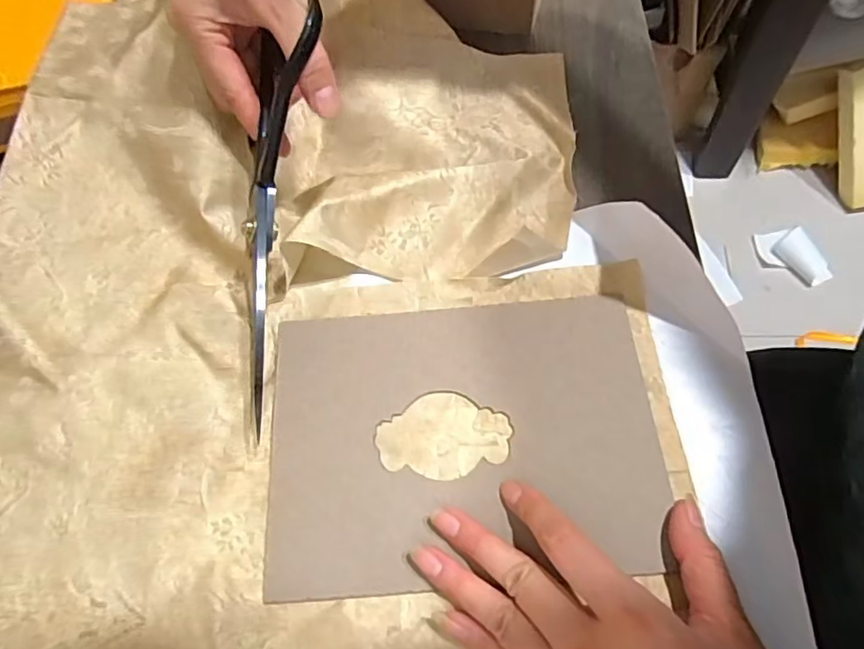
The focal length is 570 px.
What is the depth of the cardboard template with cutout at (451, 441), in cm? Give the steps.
Opposite edges: (270, 452), (662, 452)
Real span ≈ 21.0 cm
Span in pixels = 662 - 270 = 392 px
Distance from the camera = focal length · real span / span in pixels = 570 · 21.0 / 392 = 30.5 cm
